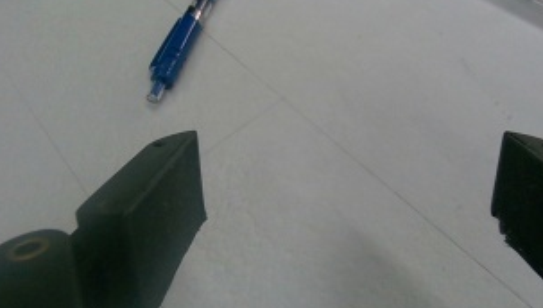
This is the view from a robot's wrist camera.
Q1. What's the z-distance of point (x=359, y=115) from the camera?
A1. 182 mm

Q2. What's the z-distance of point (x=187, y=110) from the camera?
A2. 191 mm

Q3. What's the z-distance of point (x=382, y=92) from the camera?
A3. 188 mm

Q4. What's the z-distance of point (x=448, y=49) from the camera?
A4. 201 mm

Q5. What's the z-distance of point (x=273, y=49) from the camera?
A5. 210 mm

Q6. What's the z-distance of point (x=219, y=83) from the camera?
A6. 199 mm

